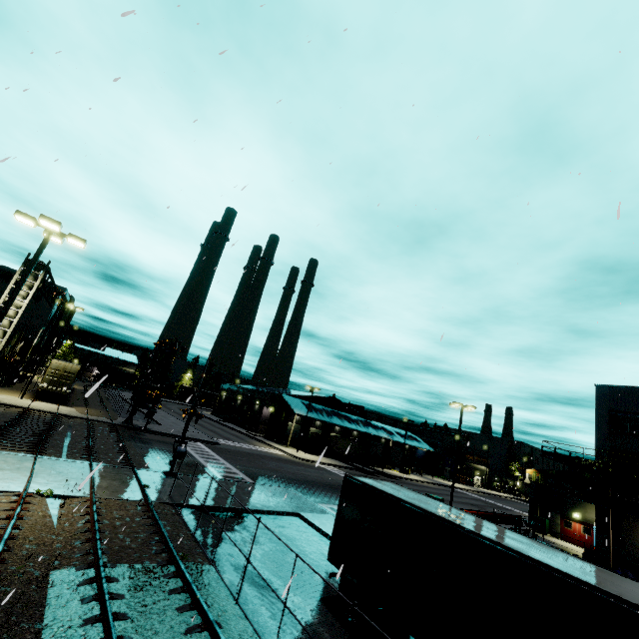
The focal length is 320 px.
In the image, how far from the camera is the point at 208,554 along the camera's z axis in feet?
36.7

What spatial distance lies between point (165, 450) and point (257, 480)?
824 centimetres

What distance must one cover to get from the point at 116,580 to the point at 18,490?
6847 millimetres

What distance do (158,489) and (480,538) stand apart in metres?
14.7

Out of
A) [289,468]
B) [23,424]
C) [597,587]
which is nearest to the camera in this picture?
[597,587]

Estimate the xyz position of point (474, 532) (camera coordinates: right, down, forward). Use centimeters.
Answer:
(387, 531, 796)

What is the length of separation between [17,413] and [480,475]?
292 feet

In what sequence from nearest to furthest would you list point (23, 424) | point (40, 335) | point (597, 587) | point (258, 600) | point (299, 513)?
point (597, 587)
point (258, 600)
point (299, 513)
point (23, 424)
point (40, 335)

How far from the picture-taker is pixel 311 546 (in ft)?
49.9

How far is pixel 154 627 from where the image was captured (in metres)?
7.07

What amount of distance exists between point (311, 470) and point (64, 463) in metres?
25.4

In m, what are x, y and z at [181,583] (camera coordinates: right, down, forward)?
(-3.83, 7.32, 8.85)

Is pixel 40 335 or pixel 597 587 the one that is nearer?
pixel 597 587

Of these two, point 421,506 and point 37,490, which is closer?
point 421,506

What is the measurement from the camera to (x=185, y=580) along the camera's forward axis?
886 centimetres

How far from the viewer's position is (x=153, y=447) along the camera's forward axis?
85.9 feet

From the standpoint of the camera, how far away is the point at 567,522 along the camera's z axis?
1352 inches

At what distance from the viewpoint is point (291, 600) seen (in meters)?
10.4

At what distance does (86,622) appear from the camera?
22.0 ft

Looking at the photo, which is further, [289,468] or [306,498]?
[289,468]

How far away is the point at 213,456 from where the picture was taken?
95.6 feet

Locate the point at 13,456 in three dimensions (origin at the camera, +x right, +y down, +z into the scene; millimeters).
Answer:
(-14382, 6452, 15016)

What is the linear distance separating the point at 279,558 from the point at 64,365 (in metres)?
33.3
